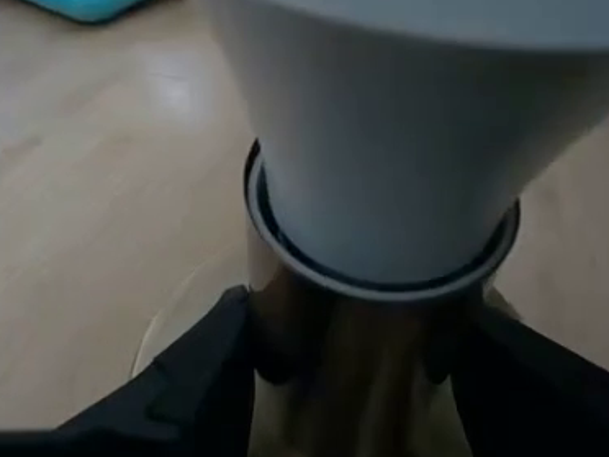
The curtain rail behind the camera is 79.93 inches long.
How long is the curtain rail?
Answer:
The curtain rail is 79.93 inches long.
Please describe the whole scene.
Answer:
Dark gripper fingers hold a shiny, round-rimmed container over a light wood-look surface. A large pale object narrows down into or just behind the container's rim. Part of a teal item shows in the upper left corner.
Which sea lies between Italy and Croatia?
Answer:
The Adriatic Sea
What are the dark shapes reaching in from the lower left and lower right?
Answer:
The gripper's fingers
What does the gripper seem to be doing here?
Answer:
It seems to be holding a shiny cup-like container at a larger pale, tapered object.
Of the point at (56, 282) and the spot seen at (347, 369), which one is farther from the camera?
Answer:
Looks like the point at (56, 282).
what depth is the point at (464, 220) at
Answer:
The depth is 6.3 cm.
